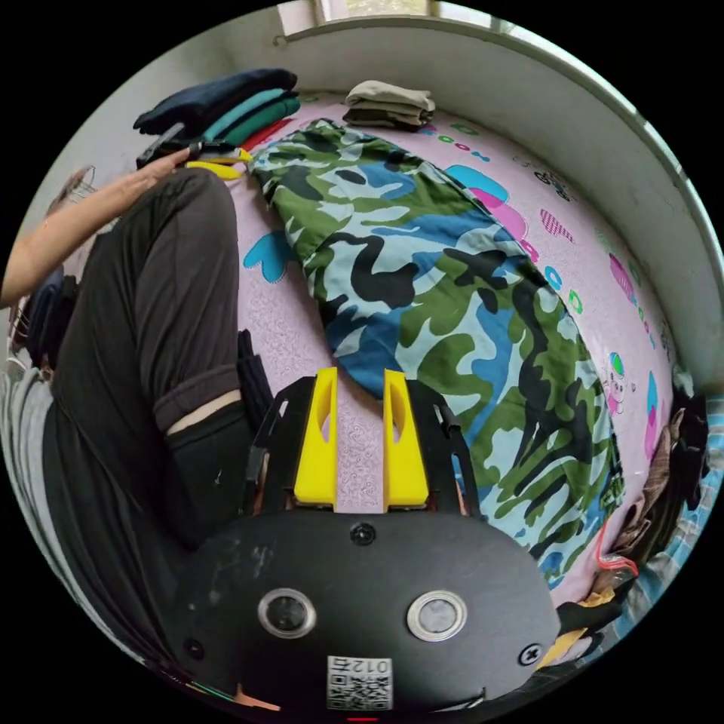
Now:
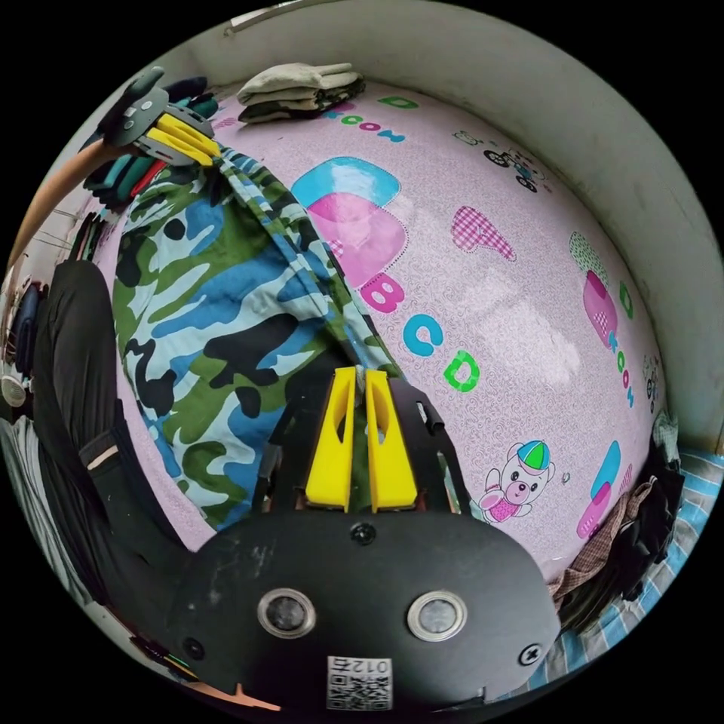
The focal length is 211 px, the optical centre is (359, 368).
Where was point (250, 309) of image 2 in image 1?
[466, 243]
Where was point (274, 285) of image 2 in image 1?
[489, 231]
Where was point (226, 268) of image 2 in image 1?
[430, 214]
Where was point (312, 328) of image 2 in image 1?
[513, 258]
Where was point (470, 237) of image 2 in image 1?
[551, 227]
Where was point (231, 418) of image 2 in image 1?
[479, 311]
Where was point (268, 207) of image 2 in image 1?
[454, 183]
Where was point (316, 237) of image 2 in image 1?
[488, 211]
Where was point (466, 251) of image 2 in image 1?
[553, 235]
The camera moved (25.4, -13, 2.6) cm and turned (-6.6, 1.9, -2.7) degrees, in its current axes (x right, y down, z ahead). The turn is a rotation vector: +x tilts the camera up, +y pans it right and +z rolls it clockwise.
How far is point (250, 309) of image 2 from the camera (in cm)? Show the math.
Same point in image 1: (466, 243)
Lens distortion: too large to triangulate
Depth ~ 19.1 cm
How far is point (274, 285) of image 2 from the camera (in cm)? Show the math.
Same point in image 1: (489, 231)
Lens distortion: too large to triangulate
Depth ~ 18.3 cm
